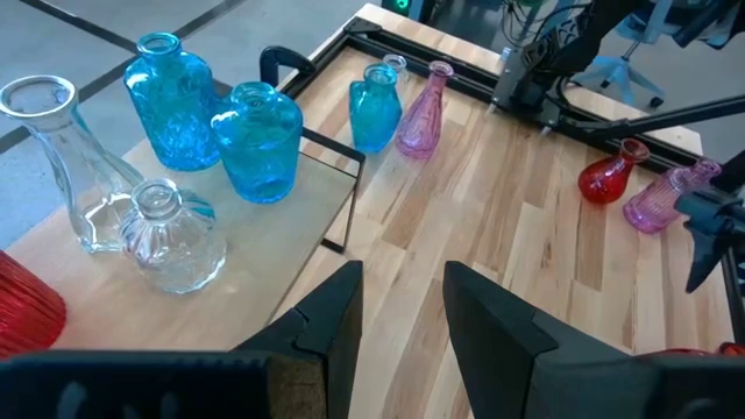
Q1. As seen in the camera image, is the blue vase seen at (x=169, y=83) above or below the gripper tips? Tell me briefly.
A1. The blue vase seen at (x=169, y=83) appears above the gripper tips in the camera image.

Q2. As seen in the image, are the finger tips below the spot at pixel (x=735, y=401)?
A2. No.

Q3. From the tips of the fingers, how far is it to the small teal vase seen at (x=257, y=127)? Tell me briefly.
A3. roughly 20.9 centimetres

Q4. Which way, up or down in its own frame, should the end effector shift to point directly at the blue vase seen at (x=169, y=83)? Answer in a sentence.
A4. Move up.

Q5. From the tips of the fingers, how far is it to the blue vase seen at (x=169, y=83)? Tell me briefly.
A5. roughly 26.5 centimetres

